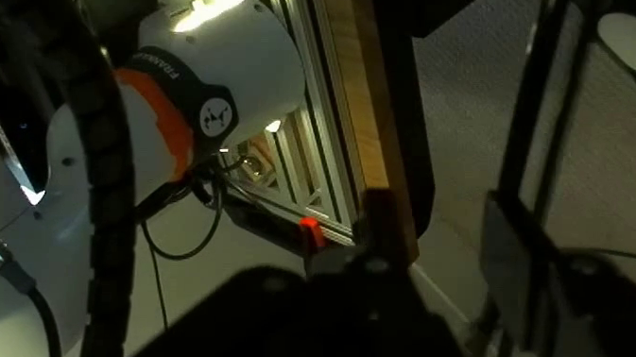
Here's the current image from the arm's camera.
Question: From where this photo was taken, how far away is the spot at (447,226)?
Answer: approximately 198.8 centimetres

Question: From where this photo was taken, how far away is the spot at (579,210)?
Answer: approximately 161.5 centimetres

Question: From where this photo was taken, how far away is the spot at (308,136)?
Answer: approximately 77.9 centimetres

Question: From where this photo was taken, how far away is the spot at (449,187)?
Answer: approximately 188.5 centimetres

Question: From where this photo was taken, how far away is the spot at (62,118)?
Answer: approximately 61.1 centimetres

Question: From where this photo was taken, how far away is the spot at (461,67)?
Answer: approximately 159.7 centimetres

